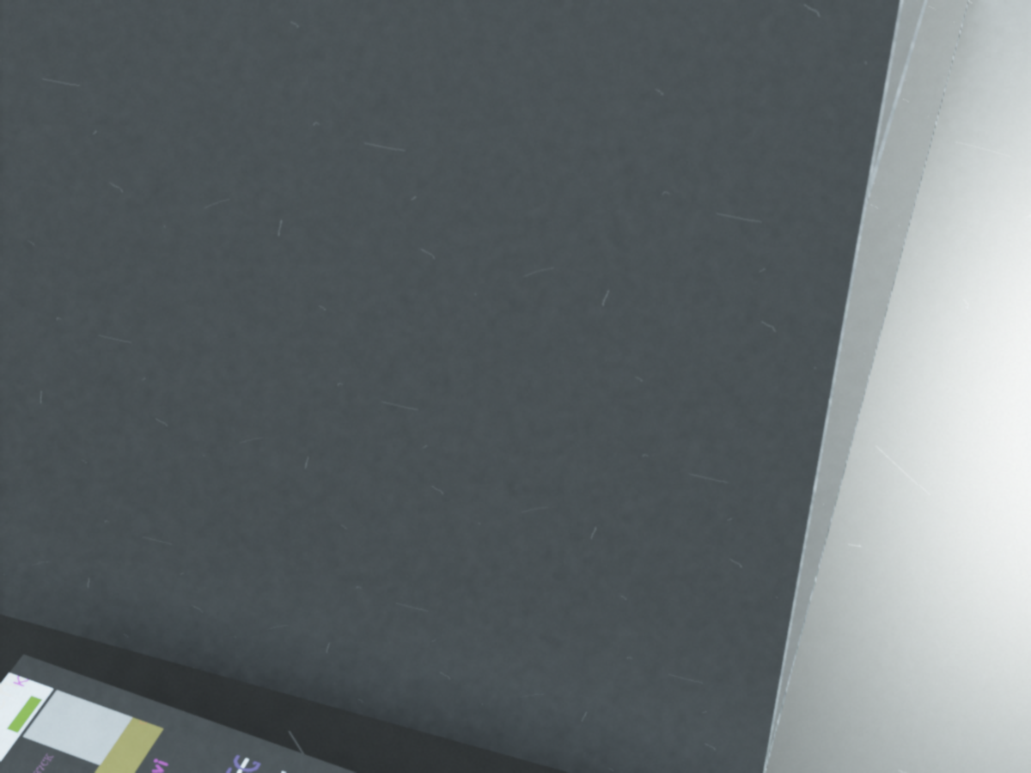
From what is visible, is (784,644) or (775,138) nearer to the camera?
(775,138)

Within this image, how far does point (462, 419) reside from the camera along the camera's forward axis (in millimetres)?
337

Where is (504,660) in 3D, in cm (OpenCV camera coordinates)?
(-0.2, 6.0, 38.5)

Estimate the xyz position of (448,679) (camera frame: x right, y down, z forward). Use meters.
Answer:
(-0.015, 0.067, 0.397)

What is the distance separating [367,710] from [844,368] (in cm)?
17.2

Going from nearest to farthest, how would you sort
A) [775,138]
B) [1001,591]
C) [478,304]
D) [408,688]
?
1. [775,138]
2. [478,304]
3. [408,688]
4. [1001,591]

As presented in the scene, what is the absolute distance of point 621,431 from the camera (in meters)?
0.33

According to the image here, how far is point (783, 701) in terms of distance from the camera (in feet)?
1.38

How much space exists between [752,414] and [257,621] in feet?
0.48

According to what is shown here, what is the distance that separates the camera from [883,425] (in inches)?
19.26

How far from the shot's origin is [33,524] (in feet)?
1.34

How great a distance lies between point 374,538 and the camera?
0.37 metres

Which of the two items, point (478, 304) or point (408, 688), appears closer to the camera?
point (478, 304)

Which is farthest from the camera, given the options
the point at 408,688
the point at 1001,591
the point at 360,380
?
the point at 1001,591

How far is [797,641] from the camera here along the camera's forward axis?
426 mm

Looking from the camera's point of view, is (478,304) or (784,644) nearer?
(478,304)

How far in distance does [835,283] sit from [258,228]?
0.347 feet

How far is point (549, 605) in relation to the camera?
367 mm

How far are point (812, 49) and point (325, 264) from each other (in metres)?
0.10

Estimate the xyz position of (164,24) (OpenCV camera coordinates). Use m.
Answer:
(-0.059, -0.061, 0.295)

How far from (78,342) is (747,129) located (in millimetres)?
155

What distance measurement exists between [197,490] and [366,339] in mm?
71

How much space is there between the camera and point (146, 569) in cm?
40.6
